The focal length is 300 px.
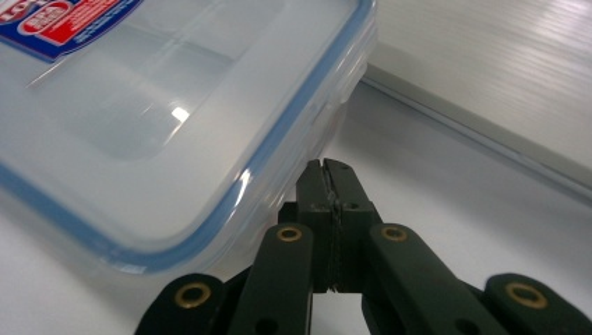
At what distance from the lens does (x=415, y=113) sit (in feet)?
0.531

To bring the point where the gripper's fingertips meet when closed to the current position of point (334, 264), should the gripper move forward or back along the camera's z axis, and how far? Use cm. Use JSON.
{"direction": "back", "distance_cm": 3.2}

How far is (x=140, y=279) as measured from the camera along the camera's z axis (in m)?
0.111

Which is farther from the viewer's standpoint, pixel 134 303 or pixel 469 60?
pixel 469 60

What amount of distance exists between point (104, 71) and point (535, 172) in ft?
0.784

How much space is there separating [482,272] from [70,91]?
0.229 meters

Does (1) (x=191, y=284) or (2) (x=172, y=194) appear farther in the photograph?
(2) (x=172, y=194)

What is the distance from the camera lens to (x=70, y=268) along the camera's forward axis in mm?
134

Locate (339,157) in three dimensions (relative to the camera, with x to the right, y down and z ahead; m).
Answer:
(0.022, -0.005, 0.151)

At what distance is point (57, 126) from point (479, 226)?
21.9 centimetres

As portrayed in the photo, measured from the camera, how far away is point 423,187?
0.464 ft

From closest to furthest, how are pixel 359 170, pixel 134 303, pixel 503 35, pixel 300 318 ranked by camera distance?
pixel 300 318
pixel 134 303
pixel 359 170
pixel 503 35

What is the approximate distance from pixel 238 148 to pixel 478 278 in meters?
0.122

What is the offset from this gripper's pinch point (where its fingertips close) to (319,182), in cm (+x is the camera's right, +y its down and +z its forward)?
(-0.2, -0.2, -1.9)

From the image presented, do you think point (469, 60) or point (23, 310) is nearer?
point (23, 310)

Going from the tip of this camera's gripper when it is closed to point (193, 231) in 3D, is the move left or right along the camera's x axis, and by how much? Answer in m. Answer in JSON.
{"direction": "left", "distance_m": 0.050}

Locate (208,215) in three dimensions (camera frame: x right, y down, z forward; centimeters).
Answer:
(-3.6, 2.0, 12.7)

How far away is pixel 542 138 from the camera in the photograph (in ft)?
0.435

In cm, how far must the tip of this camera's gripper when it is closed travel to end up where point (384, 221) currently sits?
4.2

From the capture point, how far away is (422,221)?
0.440 ft

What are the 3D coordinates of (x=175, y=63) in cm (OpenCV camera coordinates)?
(-7.5, -6.4, 18.8)

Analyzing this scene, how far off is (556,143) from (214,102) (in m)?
0.167

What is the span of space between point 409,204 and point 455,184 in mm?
25

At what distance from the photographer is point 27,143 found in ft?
0.529

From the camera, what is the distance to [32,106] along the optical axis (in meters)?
0.169

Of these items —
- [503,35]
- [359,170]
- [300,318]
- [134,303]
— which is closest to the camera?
[300,318]

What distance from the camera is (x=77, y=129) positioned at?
0.166 meters
